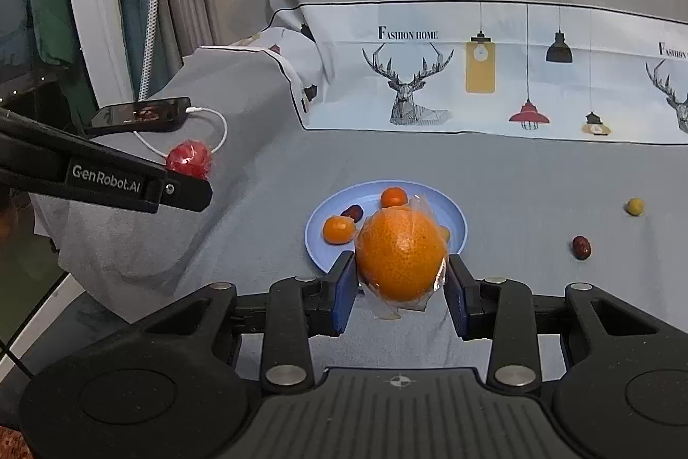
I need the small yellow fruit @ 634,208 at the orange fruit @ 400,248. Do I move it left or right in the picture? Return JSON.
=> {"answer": "left"}
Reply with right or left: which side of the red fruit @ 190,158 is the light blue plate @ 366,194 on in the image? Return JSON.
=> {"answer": "right"}
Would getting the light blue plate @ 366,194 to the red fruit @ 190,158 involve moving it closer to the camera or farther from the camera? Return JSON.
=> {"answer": "closer"}
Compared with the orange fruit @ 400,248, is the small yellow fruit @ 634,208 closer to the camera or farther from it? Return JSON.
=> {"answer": "farther"}
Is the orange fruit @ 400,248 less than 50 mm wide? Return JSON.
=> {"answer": true}
